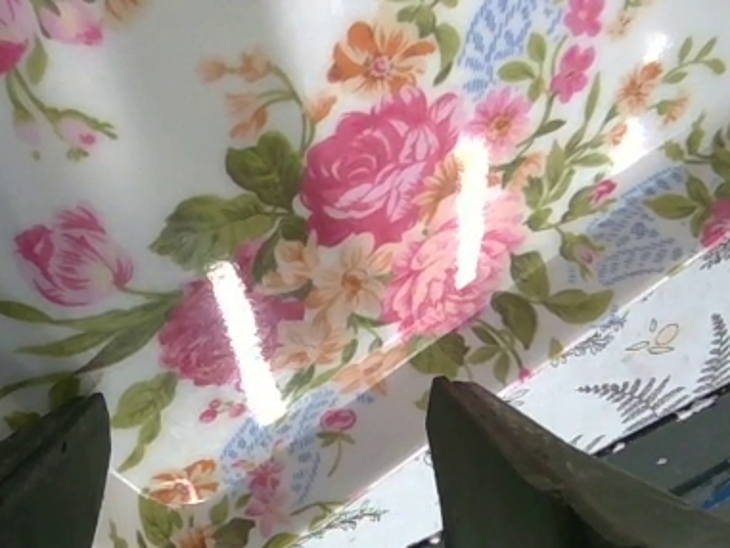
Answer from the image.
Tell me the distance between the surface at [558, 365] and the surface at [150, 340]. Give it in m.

0.11 m

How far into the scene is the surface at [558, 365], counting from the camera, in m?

It's about 0.21 m away.

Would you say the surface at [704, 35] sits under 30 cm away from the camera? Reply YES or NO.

YES

